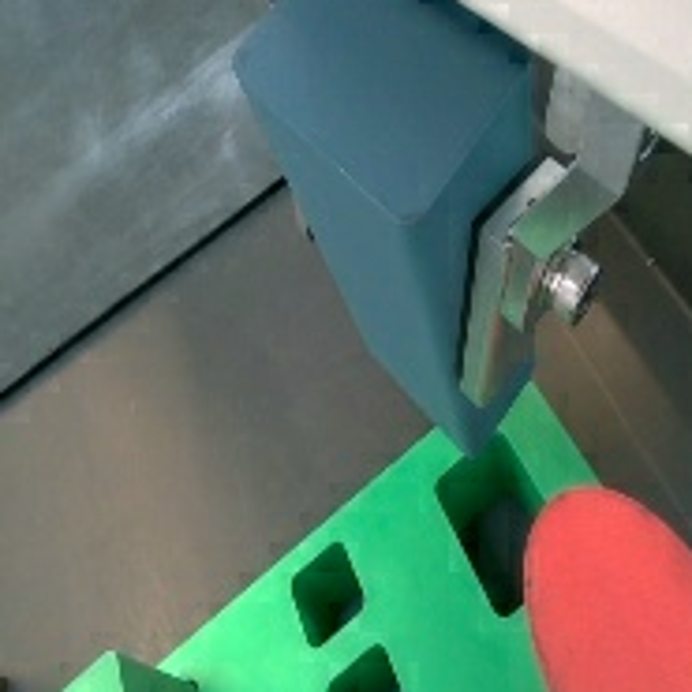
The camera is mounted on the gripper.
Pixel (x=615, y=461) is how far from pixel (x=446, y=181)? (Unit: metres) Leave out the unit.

0.214

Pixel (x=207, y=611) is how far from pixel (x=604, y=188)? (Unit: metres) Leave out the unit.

0.277

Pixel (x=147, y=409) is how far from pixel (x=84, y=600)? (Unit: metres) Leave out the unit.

0.097

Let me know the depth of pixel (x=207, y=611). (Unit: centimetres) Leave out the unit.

31.6

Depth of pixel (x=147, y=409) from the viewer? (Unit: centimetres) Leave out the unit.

39.4

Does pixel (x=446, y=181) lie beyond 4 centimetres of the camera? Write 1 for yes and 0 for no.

1

